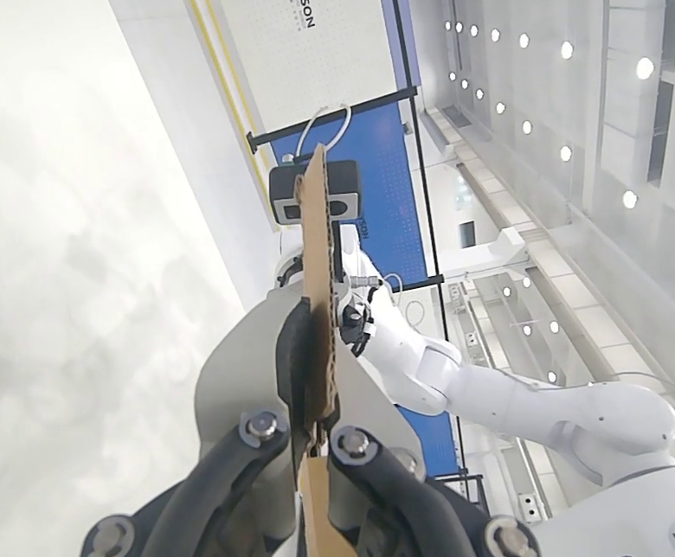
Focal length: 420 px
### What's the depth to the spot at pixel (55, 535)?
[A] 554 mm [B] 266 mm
B

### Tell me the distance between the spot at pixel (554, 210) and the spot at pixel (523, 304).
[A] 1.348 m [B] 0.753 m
A

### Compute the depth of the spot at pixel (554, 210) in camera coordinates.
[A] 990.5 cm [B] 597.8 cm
B

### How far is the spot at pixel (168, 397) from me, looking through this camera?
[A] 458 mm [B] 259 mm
A

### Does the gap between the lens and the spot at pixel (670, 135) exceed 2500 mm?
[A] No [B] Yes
B

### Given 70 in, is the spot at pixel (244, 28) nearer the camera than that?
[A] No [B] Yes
A

